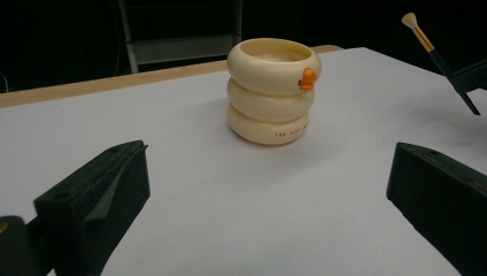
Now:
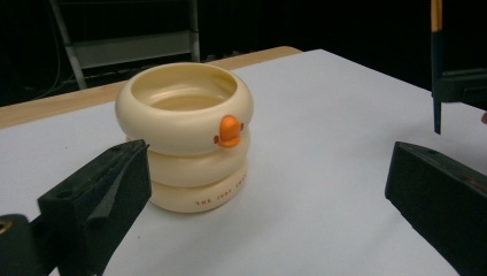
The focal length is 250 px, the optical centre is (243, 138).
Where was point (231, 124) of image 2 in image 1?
[310, 73]
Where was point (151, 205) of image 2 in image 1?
[238, 137]
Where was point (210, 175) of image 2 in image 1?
[288, 112]
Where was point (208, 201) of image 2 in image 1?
[283, 134]
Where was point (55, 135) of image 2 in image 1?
[159, 94]
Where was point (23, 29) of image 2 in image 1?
[95, 29]
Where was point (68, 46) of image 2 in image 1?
[129, 44]
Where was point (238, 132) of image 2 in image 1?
[313, 81]
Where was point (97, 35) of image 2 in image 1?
[152, 35]
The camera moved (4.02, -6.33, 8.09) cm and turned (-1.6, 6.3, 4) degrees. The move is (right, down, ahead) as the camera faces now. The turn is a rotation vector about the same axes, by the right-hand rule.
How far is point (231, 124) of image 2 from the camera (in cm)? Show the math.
Match in image 1: (310, 73)
Lens distortion: small
Corrected for the turn = (310, 73) rotated by (1.6, -6.3, -4) degrees = (277, 63)
Parallax in y = 63 − 124 = -61 px
Pixels from centre = 63 − 138 = -75 px
Depth = (focal length × move down − pixels from centre × move ahead) / parallax = (250 × (-6.33) − (-75) × 8.09) / (-61) = (-1582.5 − (-606.75)) / (-61) = -975.75 / (-61) = 16.0 cm
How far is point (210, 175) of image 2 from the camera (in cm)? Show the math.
Match in image 1: (288, 112)
Lens distortion: small
Corrected for the turn = (288, 112) rotated by (1.6, -6.3, -4) degrees = (258, 103)
Parallax in y = 103 − 175 = -72 px
Pixels from centre = 103 − 138 = -35 px
Depth = (focal length × move down − pixels from centre × move ahead) / parallax = (250 × (-6.33) − (-35) × 8.09) / (-72) = (-1582.5 − (-283.15)) / (-72) = -1299.35 / (-72) = 18.0 cm
